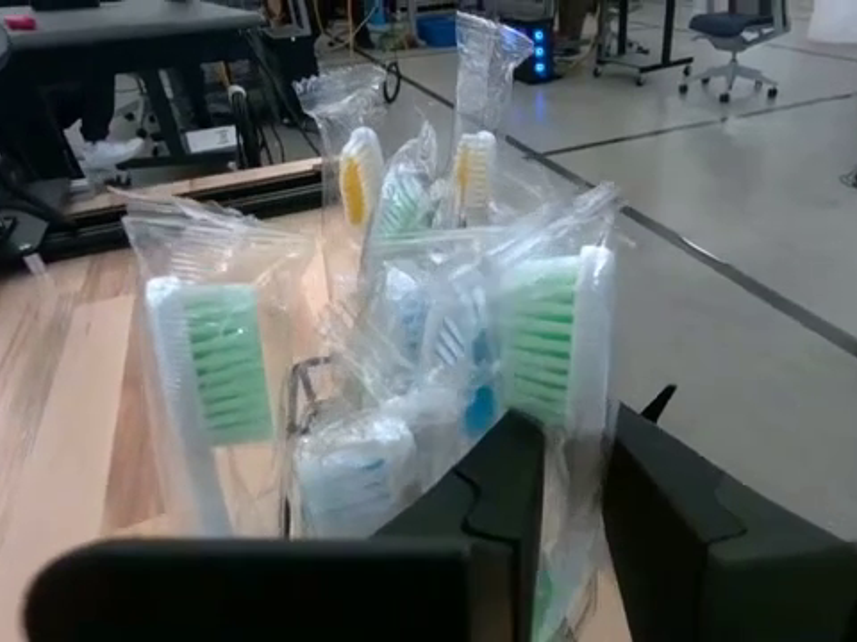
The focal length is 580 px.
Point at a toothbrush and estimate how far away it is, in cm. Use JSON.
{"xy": [361, 157], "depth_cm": 17.5}
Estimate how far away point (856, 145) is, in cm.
330.3
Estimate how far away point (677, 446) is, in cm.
8.3
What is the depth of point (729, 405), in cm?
158.9
